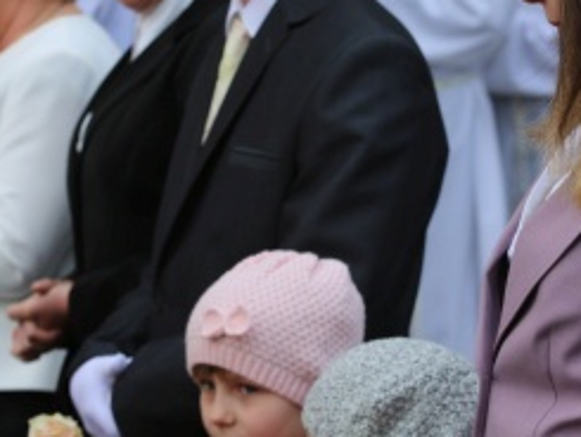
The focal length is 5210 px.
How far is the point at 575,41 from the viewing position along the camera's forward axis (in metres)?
5.37

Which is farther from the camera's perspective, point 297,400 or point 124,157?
point 124,157

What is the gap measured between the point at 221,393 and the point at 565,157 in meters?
2.31

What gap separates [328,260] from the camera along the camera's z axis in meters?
7.96

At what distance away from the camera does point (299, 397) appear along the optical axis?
7.74 metres

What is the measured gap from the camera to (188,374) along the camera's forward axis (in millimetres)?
8360

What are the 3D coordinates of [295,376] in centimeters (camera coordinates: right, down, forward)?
(1, 23, 773)

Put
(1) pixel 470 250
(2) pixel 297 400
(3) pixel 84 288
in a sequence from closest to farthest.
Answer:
(2) pixel 297 400, (3) pixel 84 288, (1) pixel 470 250

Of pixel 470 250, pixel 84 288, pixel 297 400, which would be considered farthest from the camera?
pixel 470 250

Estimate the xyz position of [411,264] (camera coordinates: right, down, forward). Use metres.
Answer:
(0.19, 0.07, 8.28)

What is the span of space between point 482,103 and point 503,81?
39 cm

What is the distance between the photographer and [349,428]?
6.83m

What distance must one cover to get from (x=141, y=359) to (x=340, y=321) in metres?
0.89

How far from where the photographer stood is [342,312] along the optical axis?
25.4 feet

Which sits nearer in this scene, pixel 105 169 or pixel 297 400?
pixel 297 400

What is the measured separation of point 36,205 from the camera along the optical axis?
10239mm

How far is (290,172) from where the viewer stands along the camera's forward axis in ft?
27.5

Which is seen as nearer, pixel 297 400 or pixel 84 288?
pixel 297 400

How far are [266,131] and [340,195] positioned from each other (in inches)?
13.4

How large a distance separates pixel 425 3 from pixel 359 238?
777 cm

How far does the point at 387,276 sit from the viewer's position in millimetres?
8182

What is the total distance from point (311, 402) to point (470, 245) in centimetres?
855

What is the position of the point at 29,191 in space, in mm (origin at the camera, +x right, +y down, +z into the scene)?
(-513, -54, 10231)
